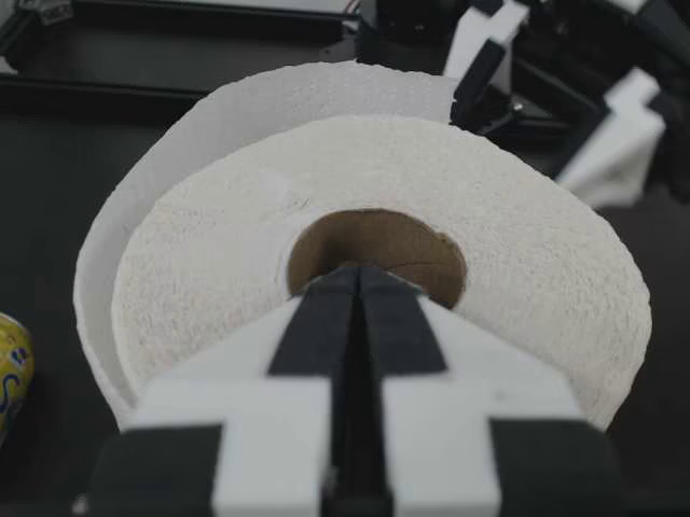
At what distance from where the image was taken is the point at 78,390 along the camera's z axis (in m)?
0.391

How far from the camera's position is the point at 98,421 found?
37.7 cm

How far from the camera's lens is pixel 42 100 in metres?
0.560

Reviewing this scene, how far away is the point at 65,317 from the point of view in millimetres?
426

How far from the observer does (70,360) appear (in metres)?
0.405

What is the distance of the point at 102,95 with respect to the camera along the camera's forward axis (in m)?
0.549

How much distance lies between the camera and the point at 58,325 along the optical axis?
0.422 m
